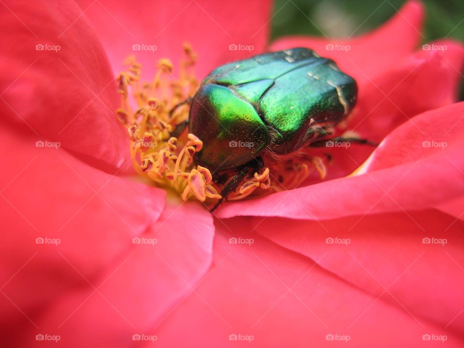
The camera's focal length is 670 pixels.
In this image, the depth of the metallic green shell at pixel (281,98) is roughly 6 centimeters.
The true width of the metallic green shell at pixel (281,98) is 1 centimeter.
